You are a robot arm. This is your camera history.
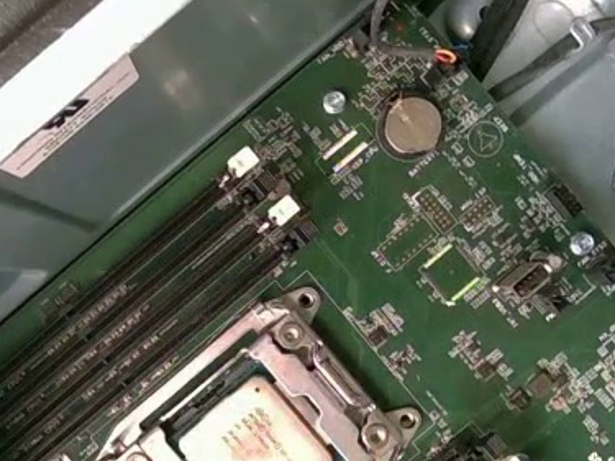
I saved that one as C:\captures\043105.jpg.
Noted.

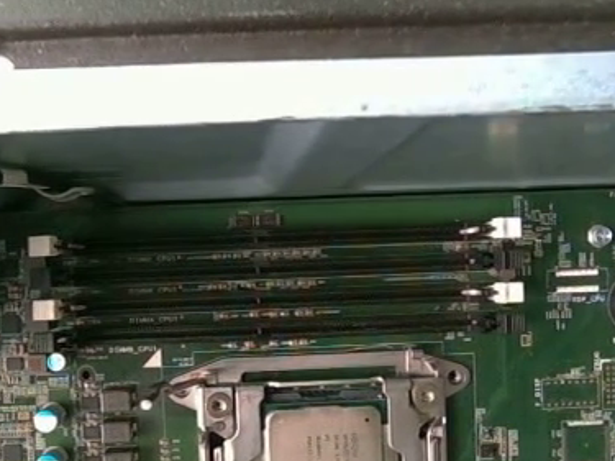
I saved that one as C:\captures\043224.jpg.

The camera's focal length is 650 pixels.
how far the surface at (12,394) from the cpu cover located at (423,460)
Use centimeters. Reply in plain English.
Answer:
Straight-line distance, the surface at (12,394) to the cpu cover located at (423,460): 14.1 cm.
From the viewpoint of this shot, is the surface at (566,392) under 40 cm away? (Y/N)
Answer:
Y
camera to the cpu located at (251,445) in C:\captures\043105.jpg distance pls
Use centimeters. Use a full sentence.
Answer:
The scene depth at the cpu located at (251,445) in C:\captures\043105.jpg is 21.5 cm.
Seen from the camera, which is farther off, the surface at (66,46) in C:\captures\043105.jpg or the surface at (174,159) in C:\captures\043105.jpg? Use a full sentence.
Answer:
Comparing the surface at (174,159) in C:\captures\043105.jpg and the surface at (66,46) in C:\captures\043105.jpg, the more distant object is the surface at (174,159) in C:\captures\043105.jpg.
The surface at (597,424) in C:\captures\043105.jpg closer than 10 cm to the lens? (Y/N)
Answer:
N
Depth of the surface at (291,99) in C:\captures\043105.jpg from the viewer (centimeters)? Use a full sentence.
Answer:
By my estimate, the surface at (291,99) in C:\captures\043105.jpg is 23.2 cm from the camera.
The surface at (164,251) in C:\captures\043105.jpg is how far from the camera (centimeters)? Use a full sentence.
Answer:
The distance between the camera and the surface at (164,251) in C:\captures\043105.jpg comes out to 22.1 cm.
